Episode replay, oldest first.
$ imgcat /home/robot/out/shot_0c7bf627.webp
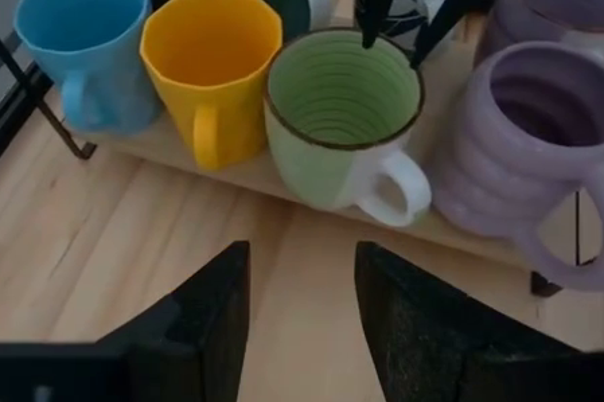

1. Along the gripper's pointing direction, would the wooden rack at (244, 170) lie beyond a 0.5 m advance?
nope
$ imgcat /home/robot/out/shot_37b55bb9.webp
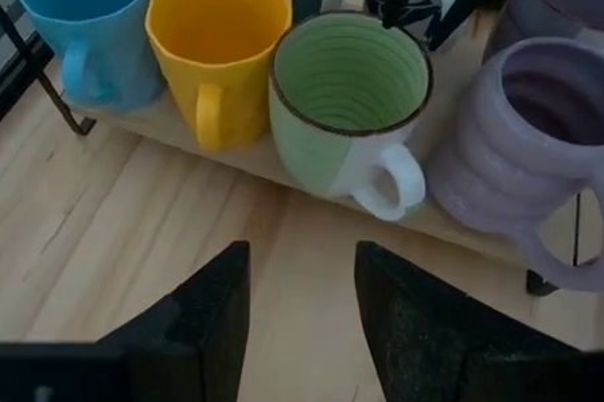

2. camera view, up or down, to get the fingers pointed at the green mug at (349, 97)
up
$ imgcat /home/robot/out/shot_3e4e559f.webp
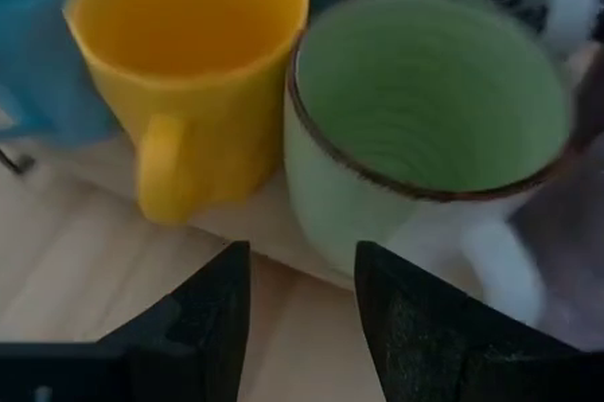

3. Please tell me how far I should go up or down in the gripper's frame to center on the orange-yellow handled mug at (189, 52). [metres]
0.046 up
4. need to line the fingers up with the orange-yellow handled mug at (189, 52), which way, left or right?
left
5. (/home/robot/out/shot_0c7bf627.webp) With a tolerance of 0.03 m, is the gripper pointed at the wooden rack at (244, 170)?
nope
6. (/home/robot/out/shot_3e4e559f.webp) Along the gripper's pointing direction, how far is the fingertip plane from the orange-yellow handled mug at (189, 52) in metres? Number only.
0.134
